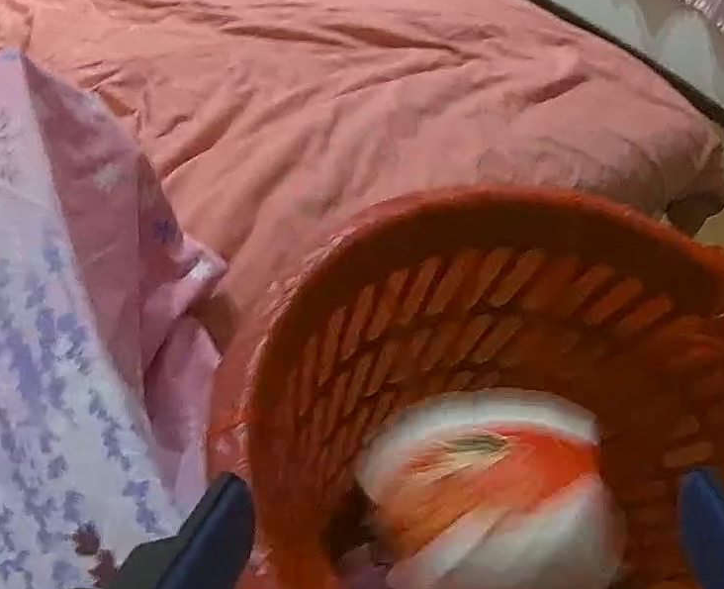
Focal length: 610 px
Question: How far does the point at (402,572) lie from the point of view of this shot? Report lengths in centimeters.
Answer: 34.0 cm.

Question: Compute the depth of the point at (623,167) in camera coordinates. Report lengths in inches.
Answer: 31.1 in.

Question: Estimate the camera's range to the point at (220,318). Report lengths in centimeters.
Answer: 51.9 cm.

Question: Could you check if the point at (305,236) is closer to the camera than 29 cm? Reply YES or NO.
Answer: NO.

